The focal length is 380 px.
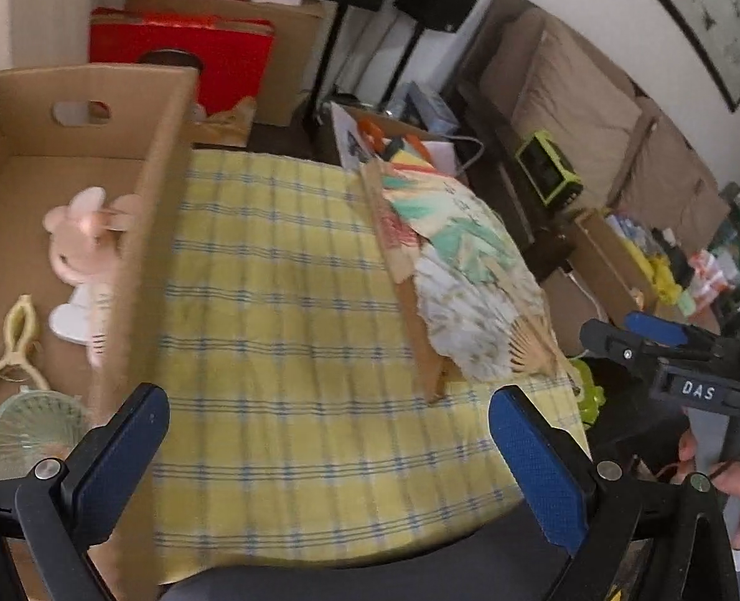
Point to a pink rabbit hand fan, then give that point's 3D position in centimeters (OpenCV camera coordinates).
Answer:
(82, 243), at (-20.7, -3.9, 22.0)

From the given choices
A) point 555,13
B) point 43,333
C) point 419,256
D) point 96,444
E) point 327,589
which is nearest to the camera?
point 96,444

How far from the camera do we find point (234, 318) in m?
0.282

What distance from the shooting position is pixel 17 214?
0.230 metres

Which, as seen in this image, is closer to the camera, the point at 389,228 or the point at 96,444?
the point at 96,444

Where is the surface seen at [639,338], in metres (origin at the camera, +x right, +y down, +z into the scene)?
(0.153, 0.024, 0.177)

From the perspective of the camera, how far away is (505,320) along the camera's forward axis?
0.382 meters

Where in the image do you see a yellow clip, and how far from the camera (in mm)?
(10,349), 174 mm

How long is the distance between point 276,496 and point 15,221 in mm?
320

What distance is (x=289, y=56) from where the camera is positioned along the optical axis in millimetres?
592

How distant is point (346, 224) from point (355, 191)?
55 millimetres

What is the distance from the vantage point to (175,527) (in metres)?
0.184

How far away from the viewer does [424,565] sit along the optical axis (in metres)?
0.214

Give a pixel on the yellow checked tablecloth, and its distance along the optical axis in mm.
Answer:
[281,312], 302 mm

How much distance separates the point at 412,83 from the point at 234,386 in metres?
1.118

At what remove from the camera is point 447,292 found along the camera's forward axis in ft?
1.152

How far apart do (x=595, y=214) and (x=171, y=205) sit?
1.141 metres

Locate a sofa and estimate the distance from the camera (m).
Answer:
(579, 112), 0.877 m

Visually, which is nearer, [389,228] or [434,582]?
[434,582]

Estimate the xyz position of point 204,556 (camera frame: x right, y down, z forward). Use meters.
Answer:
(-0.095, 0.160, 0.181)

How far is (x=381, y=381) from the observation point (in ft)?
1.003

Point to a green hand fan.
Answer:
(33,426)
